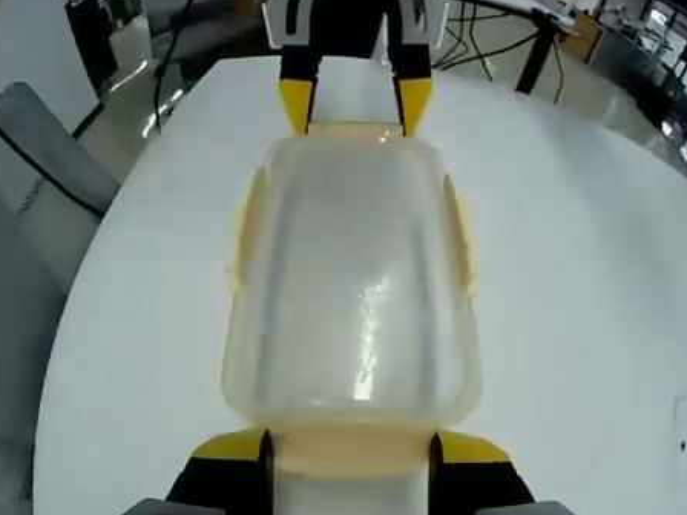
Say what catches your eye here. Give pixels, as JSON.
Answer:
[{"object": "container", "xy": [351, 293]}]

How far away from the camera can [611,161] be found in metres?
0.348

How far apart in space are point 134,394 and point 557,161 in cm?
47.3

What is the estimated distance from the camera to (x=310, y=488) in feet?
0.494

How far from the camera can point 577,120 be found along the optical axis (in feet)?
1.301

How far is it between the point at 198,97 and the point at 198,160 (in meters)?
0.138

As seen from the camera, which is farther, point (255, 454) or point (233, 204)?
point (233, 204)

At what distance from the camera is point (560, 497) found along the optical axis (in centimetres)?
14.0

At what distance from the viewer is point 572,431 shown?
0.545ft

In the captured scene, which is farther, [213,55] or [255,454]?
[213,55]

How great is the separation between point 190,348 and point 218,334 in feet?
0.071

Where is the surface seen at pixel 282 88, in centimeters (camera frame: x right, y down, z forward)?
(-3.7, -10.4, 17.7)

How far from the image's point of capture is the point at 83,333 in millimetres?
188

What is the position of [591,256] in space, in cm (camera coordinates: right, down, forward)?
(23.9, -0.7, 24.8)

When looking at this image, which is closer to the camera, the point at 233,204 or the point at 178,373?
the point at 178,373

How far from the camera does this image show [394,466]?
0.107 meters

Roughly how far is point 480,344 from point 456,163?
0.583 ft

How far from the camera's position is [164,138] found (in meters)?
0.305
